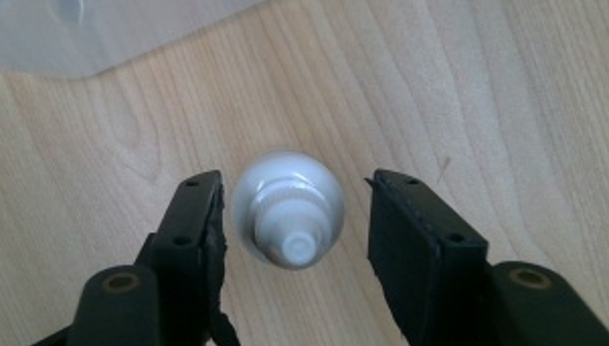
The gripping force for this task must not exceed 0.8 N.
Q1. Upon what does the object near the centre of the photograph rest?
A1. A light wood-grained surface

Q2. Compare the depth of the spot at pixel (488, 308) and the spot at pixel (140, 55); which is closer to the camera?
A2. The spot at pixel (488, 308)

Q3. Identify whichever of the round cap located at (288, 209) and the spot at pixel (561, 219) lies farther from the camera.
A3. The spot at pixel (561, 219)

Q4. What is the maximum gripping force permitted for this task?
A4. 0.8 N

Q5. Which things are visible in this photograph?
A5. A white bottle, two black gripper jaws, a light wood-grained surface and part of a pale, smooth object at the upper left are visible.

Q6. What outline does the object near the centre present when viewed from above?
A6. It presents a roughly circular outline.

